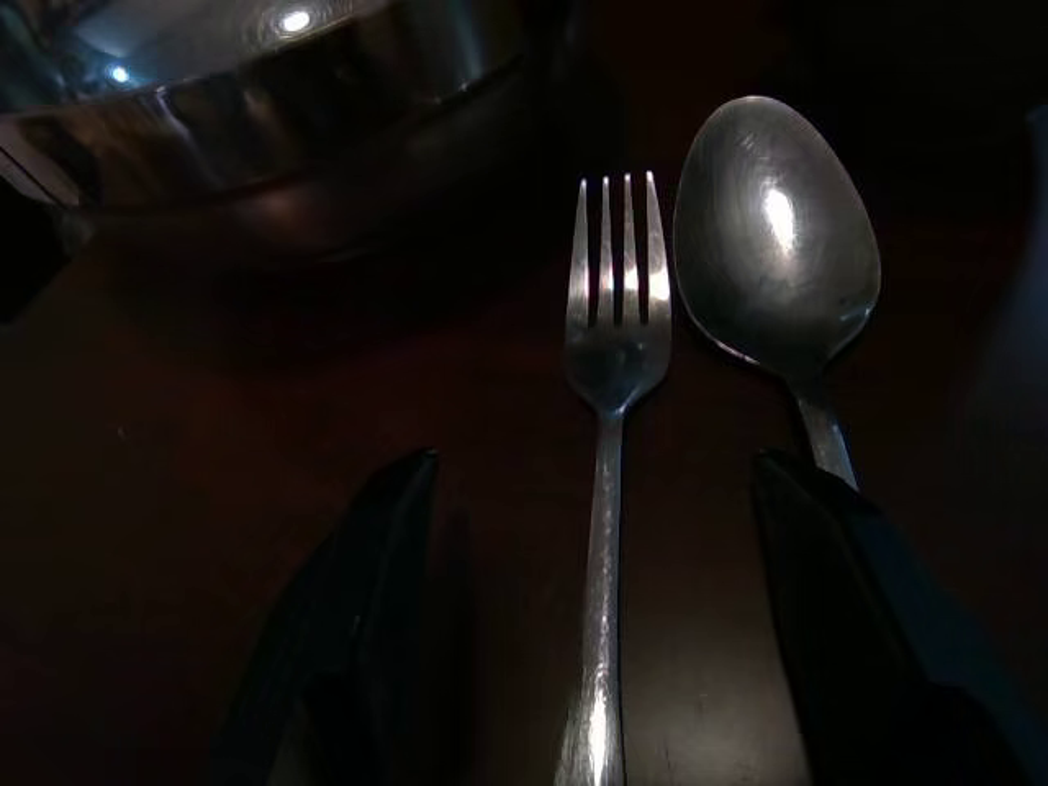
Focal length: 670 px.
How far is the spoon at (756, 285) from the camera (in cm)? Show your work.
Actual size ≈ 3.8 cm
Edges: (677, 276), (875, 300)
Size in the image = √((875 − 677)² + (300 − 276)²) = 199 px
Depth = focal length × actual size ÷ size in the image = 670 × 3.8 ÷ 199 = 12.8 cm
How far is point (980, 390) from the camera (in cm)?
11.7
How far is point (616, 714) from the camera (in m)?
0.098
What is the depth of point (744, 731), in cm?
9.5
